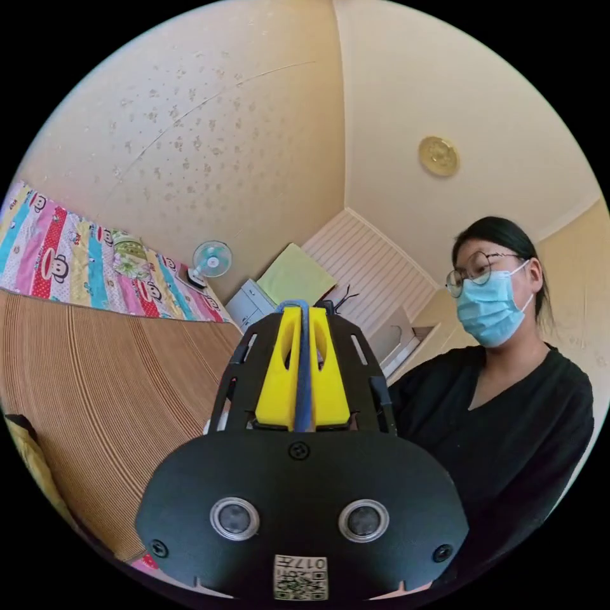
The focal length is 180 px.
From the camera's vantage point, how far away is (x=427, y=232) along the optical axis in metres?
2.226

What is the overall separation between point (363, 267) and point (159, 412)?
317.5cm

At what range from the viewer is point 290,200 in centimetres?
196.9

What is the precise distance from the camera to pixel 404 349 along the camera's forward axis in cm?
283.5

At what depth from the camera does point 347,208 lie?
311.4 centimetres

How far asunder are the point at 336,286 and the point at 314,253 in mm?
720

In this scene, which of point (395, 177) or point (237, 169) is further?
point (395, 177)

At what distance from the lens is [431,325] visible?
2.205 m

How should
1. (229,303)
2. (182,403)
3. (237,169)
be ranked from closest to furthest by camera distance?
(182,403) → (237,169) → (229,303)

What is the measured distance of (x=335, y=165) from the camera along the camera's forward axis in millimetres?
1963

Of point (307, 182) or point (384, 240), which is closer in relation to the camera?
point (307, 182)

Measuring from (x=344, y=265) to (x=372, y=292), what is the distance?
0.665 m

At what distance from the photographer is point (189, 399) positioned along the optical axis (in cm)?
60.6

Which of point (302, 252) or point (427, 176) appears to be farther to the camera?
point (302, 252)

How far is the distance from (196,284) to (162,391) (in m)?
1.167

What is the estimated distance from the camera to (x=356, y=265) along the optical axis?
118.78 inches

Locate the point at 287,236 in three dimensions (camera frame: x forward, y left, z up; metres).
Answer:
(2.558, 0.307, 1.114)

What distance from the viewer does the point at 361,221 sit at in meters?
3.103

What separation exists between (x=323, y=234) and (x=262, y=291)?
1566mm

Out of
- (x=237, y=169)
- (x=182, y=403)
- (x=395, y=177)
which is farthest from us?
(x=395, y=177)

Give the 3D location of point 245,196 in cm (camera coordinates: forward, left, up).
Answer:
(146.7, 60.1, 110.0)

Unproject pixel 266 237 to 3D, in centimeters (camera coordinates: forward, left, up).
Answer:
(223.9, 55.0, 96.8)

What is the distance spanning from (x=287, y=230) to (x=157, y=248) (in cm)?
174.6
